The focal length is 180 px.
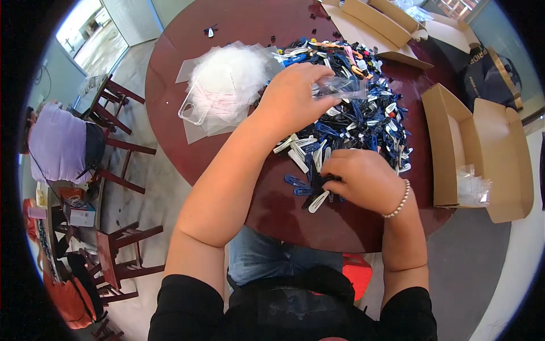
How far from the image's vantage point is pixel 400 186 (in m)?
0.192

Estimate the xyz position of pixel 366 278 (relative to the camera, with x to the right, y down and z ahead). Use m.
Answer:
(0.477, 0.656, 0.835)

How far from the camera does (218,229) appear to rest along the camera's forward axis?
22.7 cm

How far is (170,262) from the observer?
18.5cm

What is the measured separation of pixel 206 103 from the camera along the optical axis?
0.968ft

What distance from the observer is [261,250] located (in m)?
0.477

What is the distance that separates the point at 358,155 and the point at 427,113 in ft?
1.106

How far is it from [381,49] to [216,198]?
667 millimetres

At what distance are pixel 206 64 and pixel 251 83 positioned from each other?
4.77 inches

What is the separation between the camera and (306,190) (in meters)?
0.299

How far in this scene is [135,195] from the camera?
970 mm

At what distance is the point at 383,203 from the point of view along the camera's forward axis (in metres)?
0.196

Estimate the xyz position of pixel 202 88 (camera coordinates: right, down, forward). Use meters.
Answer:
(-0.173, -0.167, 0.296)

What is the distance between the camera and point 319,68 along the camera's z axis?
0.668ft

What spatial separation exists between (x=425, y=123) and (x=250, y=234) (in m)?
0.611

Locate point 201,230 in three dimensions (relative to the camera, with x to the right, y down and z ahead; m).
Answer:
(-0.121, 0.084, 0.215)
